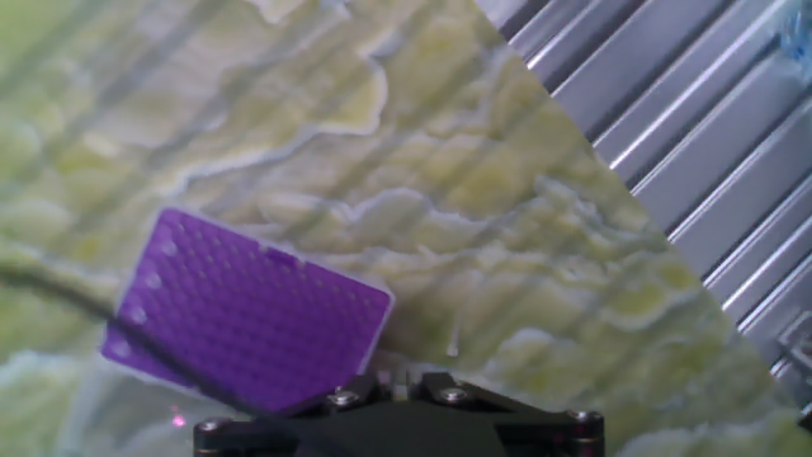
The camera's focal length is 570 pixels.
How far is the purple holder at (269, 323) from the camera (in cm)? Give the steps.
Physical span ≈ 12.0 cm
Edge pixels: (133, 272), (364, 365)
Span in the image = √((364 - 133)² + (365 - 272)²) = 249 px
Depth = focal length × physical span / span in the image = 570 × 12.0 / 249 = 27.5 cm
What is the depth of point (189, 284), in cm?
27.8
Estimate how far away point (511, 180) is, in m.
0.34
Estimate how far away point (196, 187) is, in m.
0.32
